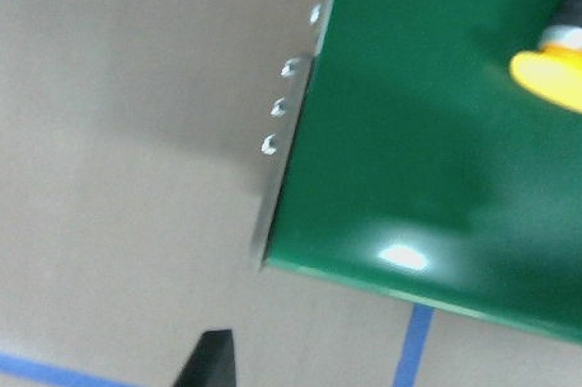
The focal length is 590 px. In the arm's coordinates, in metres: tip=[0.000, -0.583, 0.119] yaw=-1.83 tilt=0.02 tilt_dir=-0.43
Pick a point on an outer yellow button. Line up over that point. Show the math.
Outer yellow button: at (573, 79)
Going straight down, the gripper lands at: (404, 265)
Offset right in the image ≈ 0.059 m
Offset up in the image ≈ 0.069 m
Image right, in the arm's axes = (cos(yaw), sin(yaw)) = (cos(-1.83), sin(-1.83)) = (-0.256, -0.967)
Image up, in the arm's axes = (-sin(yaw), cos(yaw)) = (0.967, -0.256)
Move = offset right × image right + offset up × image up = 0.059 × (-0.256, -0.967) + 0.069 × (0.967, -0.256) = (0.052, -0.075) m
Target = tip + move = (0.000, -0.583) + (0.052, -0.075) = (0.052, -0.658) m
Length of the move = √(0.052² + (-0.075)²) = 0.091 m
Lined up before the move (within 0.02 m)? 0.091 ≥ 0.02, so no
